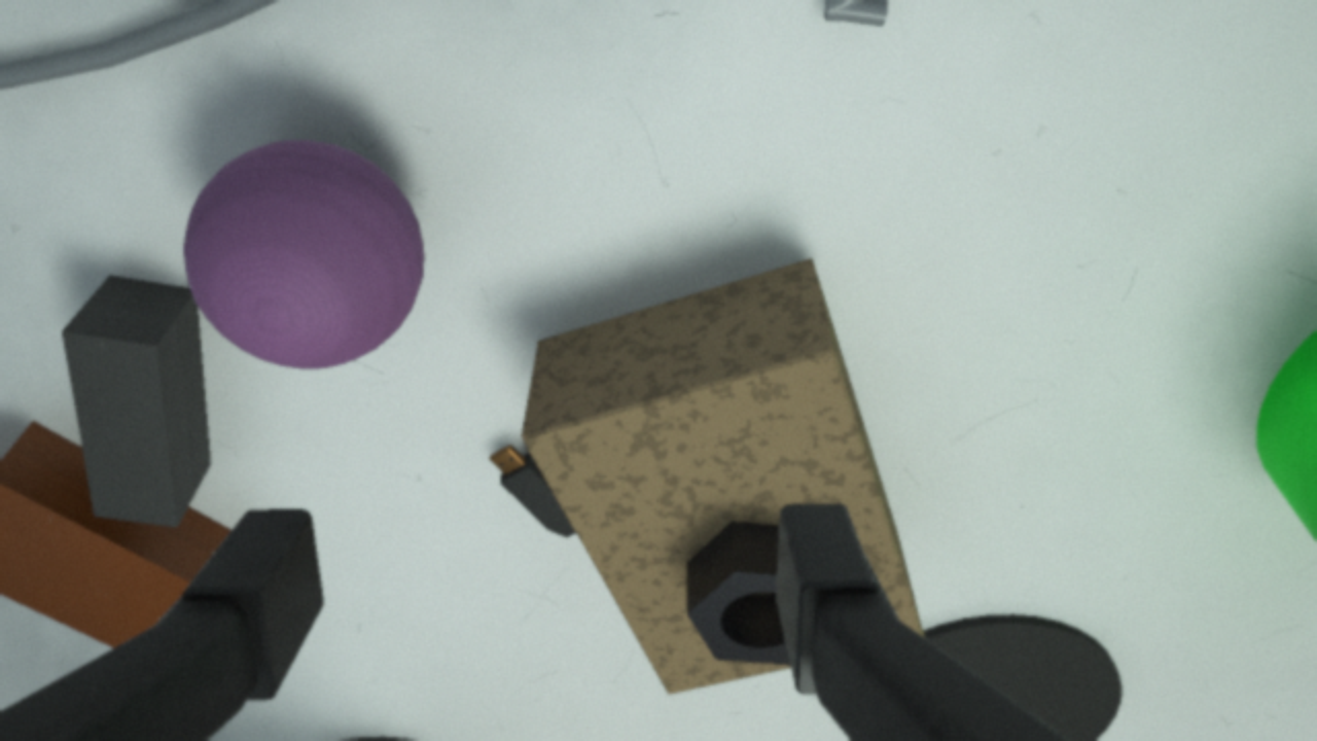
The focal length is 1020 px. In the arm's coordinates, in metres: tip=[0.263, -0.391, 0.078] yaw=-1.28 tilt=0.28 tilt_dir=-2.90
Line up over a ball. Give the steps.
Ball: pixel (303, 254)
Going straight down, the gripper lands at: (598, 165)
Error right in the image ≈ -0.056 m
Error up in the image ≈ 0.002 m
Image right, in the arm's axes = (cos(yaw), sin(yaw)) = (cos(-1.28), sin(-1.28)) = (0.287, -0.958)
Image up, in the arm's axes = (-sin(yaw), cos(yaw)) = (0.958, 0.287)
Move = error right · image right + error up · image up = -0.056 · (0.287, -0.958) + 0.002 · (0.958, 0.287) = (-0.014, 0.054) m
Target = tip + move = (0.263, -0.391) + (-0.014, 0.054) = (0.249, -0.337) m
Distance to move = √((-0.014)² + 0.054²) = 0.056 m
Lined up before the move (within 0.02 m)? 0.056 ≥ 0.02, so no
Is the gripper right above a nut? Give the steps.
Nut: pixel (729, 577)
Going straight down, the gripper lands at: (598, 165)
Error right in the image ≈ 0.030 m
Error up in the image ≈ -0.077 m
Image right, in the arm's axes = (cos(yaw), sin(yaw)) = (cos(-1.28), sin(-1.28)) = (0.287, -0.958)
Image up, in the arm's axes = (-sin(yaw), cos(yaw)) = (0.958, 0.287)
Move = error right · image right + error up · image up = 0.030 · (0.287, -0.958) + (-0.077) · (0.958, 0.287) = (-0.065, -0.051) m
Target = tip + move = (0.263, -0.391) + (-0.065, -0.051) = (0.198, -0.442) m
Distance to move = √((-0.065)² + (-0.051)²) = 0.083 m
Lined up (within 0.02 m)? 0.083 ≥ 0.02, so no
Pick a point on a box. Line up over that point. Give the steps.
Box: pixel (704, 447)
Going straight down, the gripper lands at: (598, 165)
Error right in the image ≈ 0.024 m
Error up in the image ≈ -0.052 m
Image right, in the arm's axes = (cos(yaw), sin(yaw)) = (cos(-1.28), sin(-1.28)) = (0.287, -0.958)
Image up, in the arm's axes = (-sin(yaw), cos(yaw)) = (0.958, 0.287)
Move = error right · image right + error up · image up = 0.024 · (0.287, -0.958) + (-0.052) · (0.958, 0.287) = (-0.043, -0.038) m
Target = tip + move = (0.263, -0.391) + (-0.043, -0.038) = (0.220, -0.429) m
Distance to move = √((-0.043)² + (-0.038)²) = 0.057 m
Lined up before the move (within 0.02 m)? 0.057 ≥ 0.02, so no
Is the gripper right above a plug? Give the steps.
Plug: pixel (531, 488)
Going straight down, the gripper lands at: (598, 165)
Error right in the image ≈ -0.022 m
Error up in the image ≈ -0.096 m
Image right, in the arm's axes = (cos(yaw), sin(yaw)) = (cos(-1.28), sin(-1.28)) = (0.287, -0.958)
Image up, in the arm's axes = (-sin(yaw), cos(yaw)) = (0.958, 0.287)
Move = error right · image right + error up · image up = -0.022 · (0.287, -0.958) + (-0.096) · (0.958, 0.287) = (-0.098, -0.006) m
Target = tip + move = (0.263, -0.391) + (-0.098, -0.006) = (0.165, -0.397) m
Distance to move = √((-0.098)² + (-0.006)²) = 0.098 m
Lined up (within 0.02 m)? 0.098 ≥ 0.02, so no
